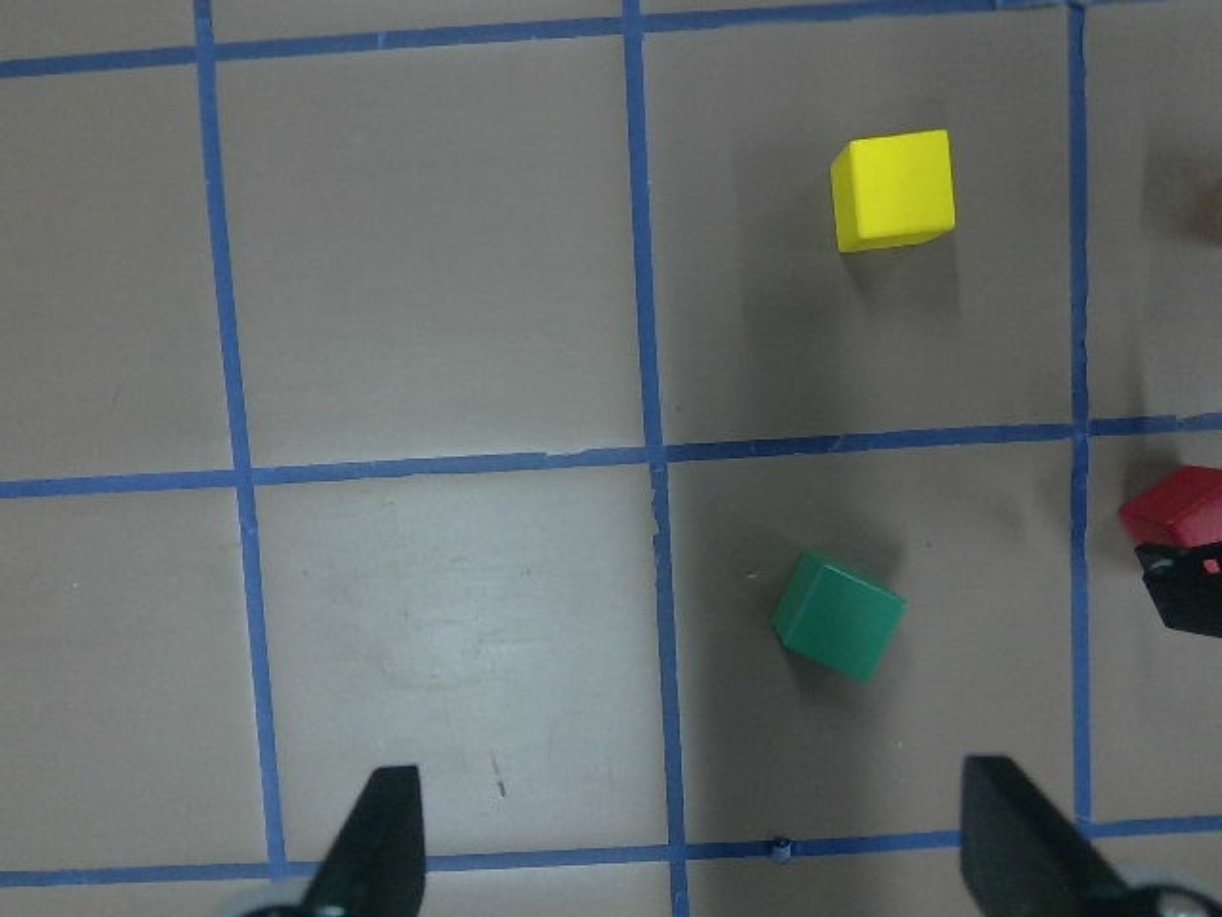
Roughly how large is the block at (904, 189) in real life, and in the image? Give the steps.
True span ≈ 5.9 cm
Endpoints: (834, 198), (951, 184)
Span in the image = √((951 − 834)² + (198 − 184)²) = 118 px
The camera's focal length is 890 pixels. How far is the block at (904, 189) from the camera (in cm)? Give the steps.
Distance from the camera = focal length × true span ÷ span in the image = 890 × 5.9 ÷ 118 = 44.5 cm
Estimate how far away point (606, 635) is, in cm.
51.8
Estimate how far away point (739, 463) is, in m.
0.508
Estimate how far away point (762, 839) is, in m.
0.527
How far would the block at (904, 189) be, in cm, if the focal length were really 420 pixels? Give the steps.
Distance from the camera = focal length × true span ÷ span in the image = 420 × 5.9 ÷ 118 = 21.0 cm
